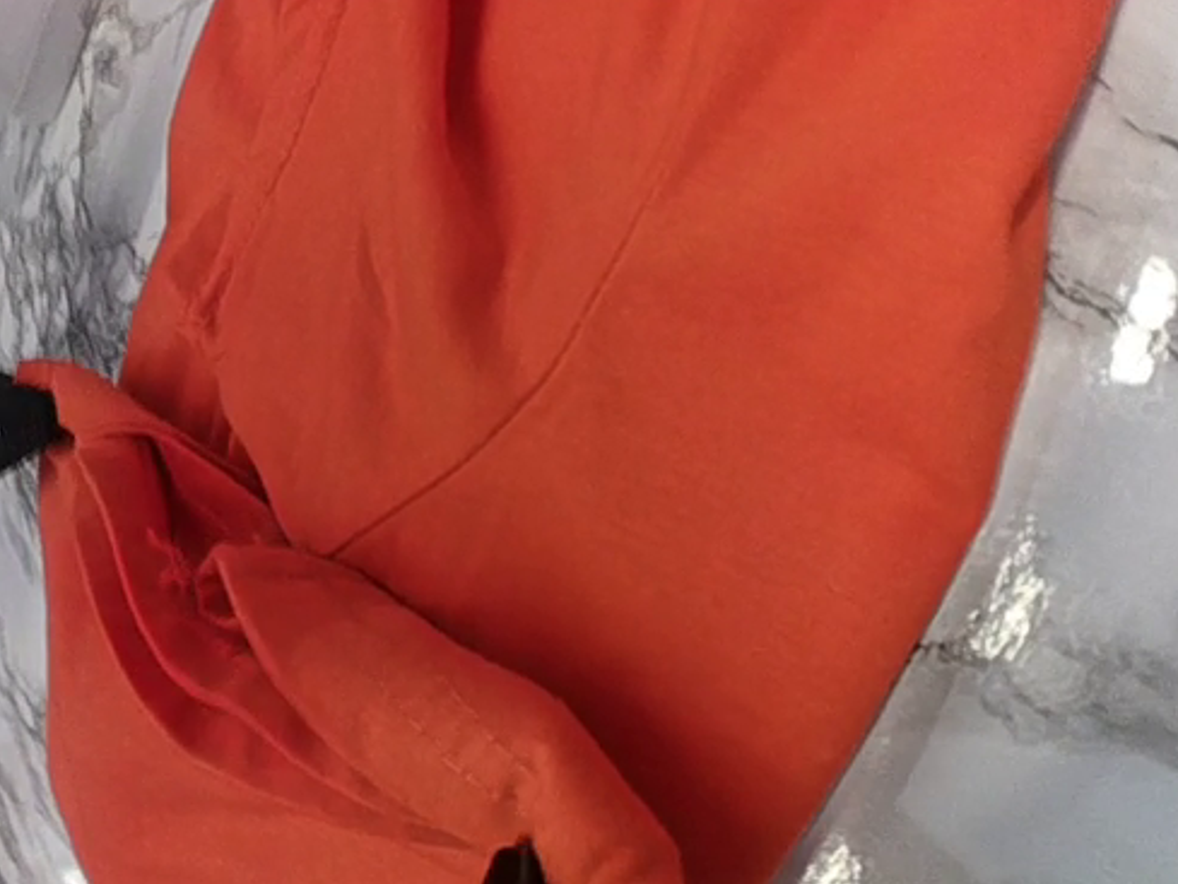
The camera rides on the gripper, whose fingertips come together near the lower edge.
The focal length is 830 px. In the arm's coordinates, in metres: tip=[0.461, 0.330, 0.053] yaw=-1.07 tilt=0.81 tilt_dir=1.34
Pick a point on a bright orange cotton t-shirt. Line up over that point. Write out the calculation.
Bright orange cotton t-shirt: at (526, 490)
Where the gripper would land: (666, 808)
Error right in the image ≈ -0.025 m
Error up in the image ≈ 0.049 m
Image right, in the arm's axes = (cos(yaw), sin(yaw)) = (cos(-1.07), sin(-1.07)) = (0.480, -0.877)
Image up, in the arm's axes = (-sin(yaw), cos(yaw)) = (0.877, 0.480)
Move = error right × image right + error up × image up = -0.025 × (0.480, -0.877) + 0.049 × (0.877, 0.480) = (0.031, 0.045) m
Goal = tip + move = (0.461, 0.330) + (0.031, 0.045) = (0.492, 0.375) m
Length of the move = √(0.031² + 0.045²) = 0.055 m
Lined up before moving (within 0.02 m)? 0.055 ≥ 0.02, so no
